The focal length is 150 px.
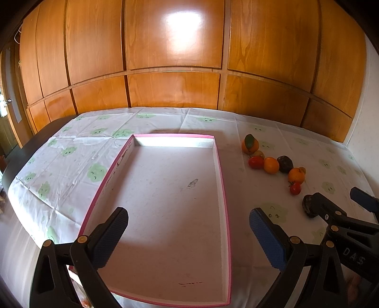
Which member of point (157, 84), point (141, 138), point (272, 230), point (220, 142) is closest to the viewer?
point (272, 230)

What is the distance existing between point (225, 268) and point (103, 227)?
0.136m

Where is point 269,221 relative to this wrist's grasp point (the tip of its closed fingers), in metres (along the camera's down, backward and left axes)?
(0.002, 0.052, -0.052)

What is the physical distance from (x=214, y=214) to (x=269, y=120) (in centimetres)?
46.9

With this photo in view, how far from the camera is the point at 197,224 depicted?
191mm

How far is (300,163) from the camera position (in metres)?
0.311

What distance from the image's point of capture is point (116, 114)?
492 millimetres

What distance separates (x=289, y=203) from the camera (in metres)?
0.218

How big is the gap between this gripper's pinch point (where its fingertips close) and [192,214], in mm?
82

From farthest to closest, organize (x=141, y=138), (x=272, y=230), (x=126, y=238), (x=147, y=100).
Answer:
(x=147, y=100) > (x=141, y=138) > (x=126, y=238) > (x=272, y=230)

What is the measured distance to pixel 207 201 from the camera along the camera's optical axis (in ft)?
0.721

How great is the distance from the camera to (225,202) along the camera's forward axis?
185mm

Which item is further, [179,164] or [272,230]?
[179,164]

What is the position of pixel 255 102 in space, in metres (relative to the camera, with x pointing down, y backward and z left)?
(-0.242, -0.480, -0.255)

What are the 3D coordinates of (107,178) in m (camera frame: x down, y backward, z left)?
(0.022, -0.218, 0.137)

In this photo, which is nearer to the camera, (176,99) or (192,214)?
(192,214)

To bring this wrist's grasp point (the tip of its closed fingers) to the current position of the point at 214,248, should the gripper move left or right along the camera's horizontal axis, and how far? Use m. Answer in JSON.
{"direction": "right", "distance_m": 0.034}

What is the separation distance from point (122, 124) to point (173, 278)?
0.435 meters

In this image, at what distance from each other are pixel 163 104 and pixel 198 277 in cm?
57.1

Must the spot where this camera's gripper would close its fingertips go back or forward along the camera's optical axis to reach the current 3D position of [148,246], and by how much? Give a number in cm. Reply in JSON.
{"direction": "forward", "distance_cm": 3.3}

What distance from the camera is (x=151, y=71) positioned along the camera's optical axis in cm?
46.1

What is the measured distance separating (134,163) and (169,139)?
0.305 ft

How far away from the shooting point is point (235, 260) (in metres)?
0.152

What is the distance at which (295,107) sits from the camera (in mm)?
445

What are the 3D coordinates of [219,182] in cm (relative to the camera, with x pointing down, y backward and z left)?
(2.7, -22.4, -4.9)

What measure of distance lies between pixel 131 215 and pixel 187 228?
0.282 feet
